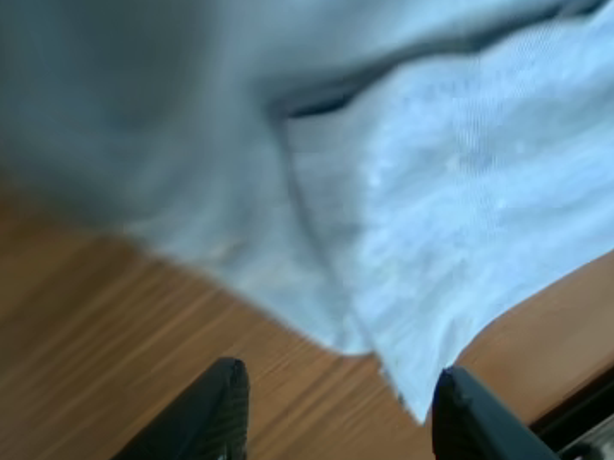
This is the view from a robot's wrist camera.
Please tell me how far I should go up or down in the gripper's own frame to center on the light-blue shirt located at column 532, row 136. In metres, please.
0.022 up

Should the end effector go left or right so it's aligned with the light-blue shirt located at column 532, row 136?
right

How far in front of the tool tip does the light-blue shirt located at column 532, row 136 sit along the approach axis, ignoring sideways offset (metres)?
0.063

